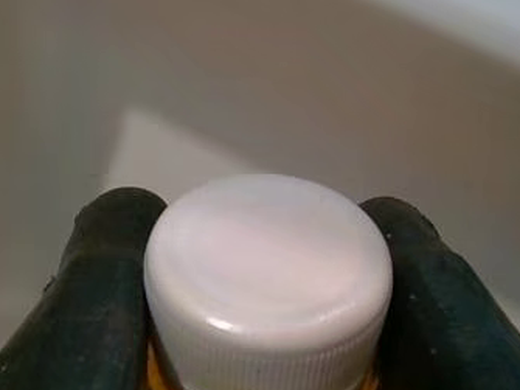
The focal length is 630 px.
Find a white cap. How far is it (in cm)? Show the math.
Position in the image: (267, 269)
Edges: (144, 277), (378, 336)
Apparent size = √((378 - 144)² + (336 - 277)²) = 241 px
Real size ≈ 2.6 cm
Distance from the camera = focal length · real size / apparent size = 630 · 2.6 / 241 = 6.8 cm
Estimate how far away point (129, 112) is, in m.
0.203
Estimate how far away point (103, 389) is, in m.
0.058
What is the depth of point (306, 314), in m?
0.064
